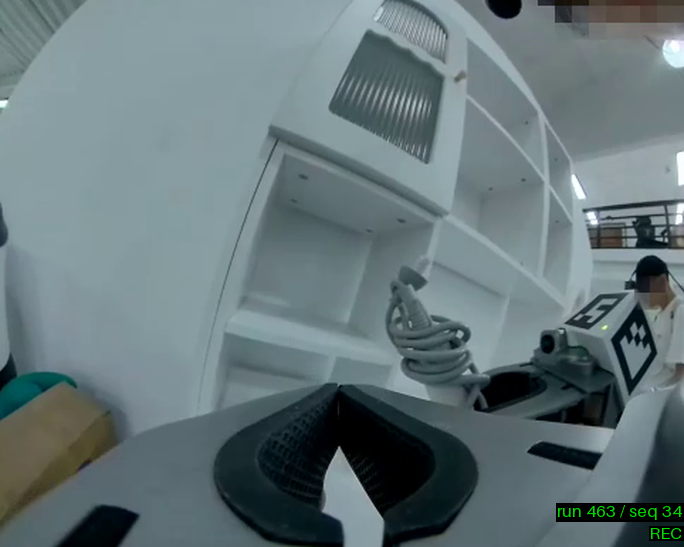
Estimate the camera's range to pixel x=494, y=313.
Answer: 751 millimetres or so.
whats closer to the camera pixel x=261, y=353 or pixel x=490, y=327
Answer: Pixel x=261, y=353 is closer to the camera.
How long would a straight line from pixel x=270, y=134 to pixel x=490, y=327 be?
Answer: Best guess: 934 millimetres.
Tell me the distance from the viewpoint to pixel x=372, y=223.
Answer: Maybe 432 millimetres.
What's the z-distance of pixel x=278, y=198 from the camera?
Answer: Maybe 430 millimetres.
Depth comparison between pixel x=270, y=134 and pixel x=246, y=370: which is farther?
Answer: My answer is pixel x=246, y=370.
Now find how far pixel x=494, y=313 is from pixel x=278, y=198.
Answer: They're about 868 millimetres apart.
